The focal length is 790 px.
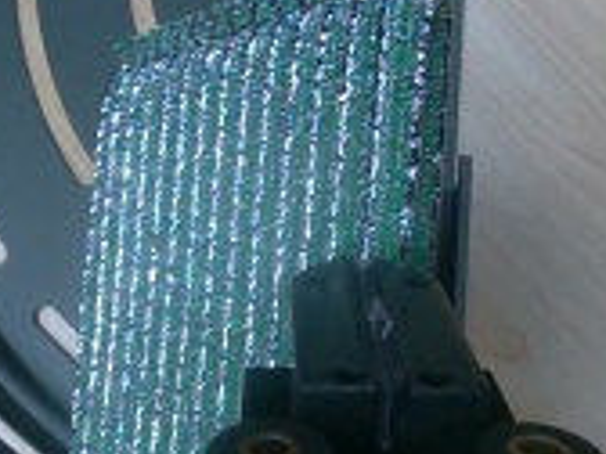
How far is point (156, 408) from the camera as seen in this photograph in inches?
6.45

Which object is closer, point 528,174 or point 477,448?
point 477,448

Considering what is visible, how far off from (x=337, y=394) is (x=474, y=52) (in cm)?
20.3

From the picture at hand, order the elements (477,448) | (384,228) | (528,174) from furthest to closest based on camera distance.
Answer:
(528,174), (384,228), (477,448)

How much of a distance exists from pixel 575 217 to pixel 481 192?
1.17 inches

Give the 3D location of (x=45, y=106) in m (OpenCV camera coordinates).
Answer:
(-0.088, -0.041, 0.269)

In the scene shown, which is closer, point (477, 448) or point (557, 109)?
point (477, 448)

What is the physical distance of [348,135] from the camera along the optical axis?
13.9cm

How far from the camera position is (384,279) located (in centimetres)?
11.3

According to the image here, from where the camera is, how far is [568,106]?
0.255m

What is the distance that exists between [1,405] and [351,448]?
198 millimetres

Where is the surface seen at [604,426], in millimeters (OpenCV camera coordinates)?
(91, 61, 234)

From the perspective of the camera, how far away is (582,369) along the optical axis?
23.8 cm

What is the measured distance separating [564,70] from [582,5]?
2.3cm

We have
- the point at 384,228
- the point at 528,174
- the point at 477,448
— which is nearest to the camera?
the point at 477,448

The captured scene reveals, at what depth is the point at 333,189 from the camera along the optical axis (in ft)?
0.458

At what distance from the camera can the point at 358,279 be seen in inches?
4.56

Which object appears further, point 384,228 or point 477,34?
point 477,34

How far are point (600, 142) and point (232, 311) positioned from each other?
0.494 ft

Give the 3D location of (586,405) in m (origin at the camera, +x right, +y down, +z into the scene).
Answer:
(0.086, 0.054, 0.236)

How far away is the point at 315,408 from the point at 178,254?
0.094m

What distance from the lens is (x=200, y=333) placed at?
0.161m

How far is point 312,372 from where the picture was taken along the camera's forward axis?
0.082 m
